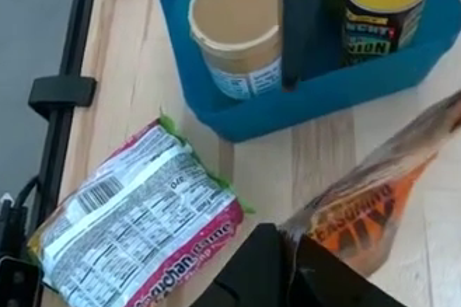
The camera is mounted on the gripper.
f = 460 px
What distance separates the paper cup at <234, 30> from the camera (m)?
About 0.252 metres
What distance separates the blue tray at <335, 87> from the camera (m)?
About 0.301 metres
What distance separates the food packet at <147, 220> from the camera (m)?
About 0.291 metres
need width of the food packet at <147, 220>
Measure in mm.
About 123 millimetres
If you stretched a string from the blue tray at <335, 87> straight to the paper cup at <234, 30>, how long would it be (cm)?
About 8.6 centimetres
